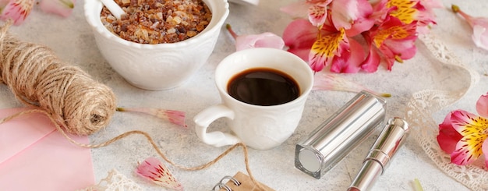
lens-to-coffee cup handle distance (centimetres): 63
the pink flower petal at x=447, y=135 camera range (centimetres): 66
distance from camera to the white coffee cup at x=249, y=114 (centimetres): 63
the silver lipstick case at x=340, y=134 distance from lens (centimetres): 65
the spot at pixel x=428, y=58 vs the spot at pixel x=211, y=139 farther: spot at pixel x=428, y=58
